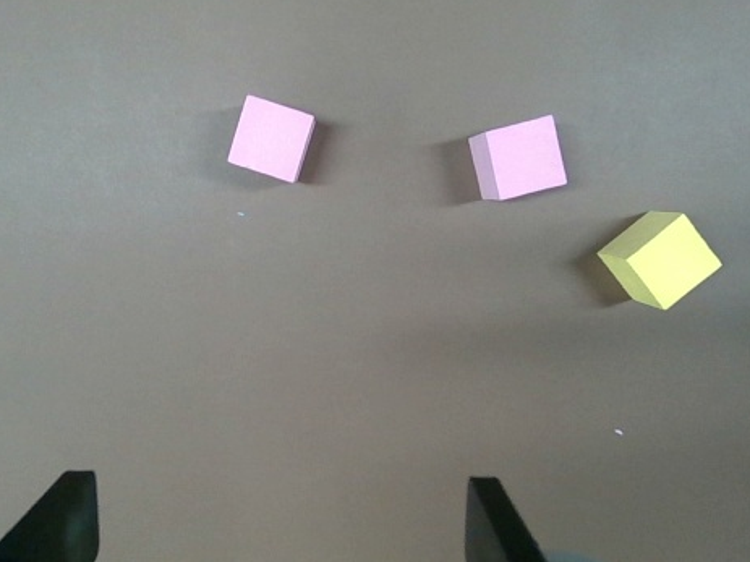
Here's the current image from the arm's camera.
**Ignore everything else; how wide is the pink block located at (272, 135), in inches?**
around 2.4 in

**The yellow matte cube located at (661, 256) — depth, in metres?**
around 0.546 m

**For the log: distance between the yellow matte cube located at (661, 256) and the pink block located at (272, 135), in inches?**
around 14.0 in

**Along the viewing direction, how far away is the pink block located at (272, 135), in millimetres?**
around 534 mm

